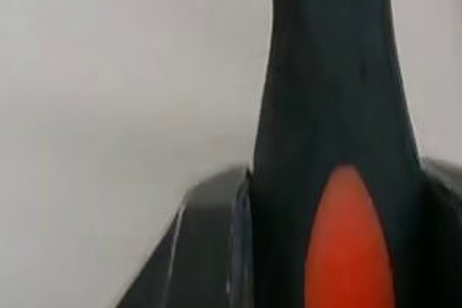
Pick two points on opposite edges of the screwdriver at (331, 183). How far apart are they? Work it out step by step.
Physical size: about 2.2 cm
Edges: (250, 185), (422, 181)
Size in the image = sqrt((422 - 250)^2 + (185 - 181)^2) = 172 px
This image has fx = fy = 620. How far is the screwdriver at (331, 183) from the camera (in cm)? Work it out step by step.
Depth = focal length * physical size / size in the image = 620 * 2.2 / 172 = 7.9 cm
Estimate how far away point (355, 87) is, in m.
0.079
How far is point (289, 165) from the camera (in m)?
0.078
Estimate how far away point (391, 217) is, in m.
0.075
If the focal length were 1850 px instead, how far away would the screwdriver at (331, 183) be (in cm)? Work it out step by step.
Depth = focal length * physical size / size in the image = 1850 * 2.2 / 172 = 23.7 cm
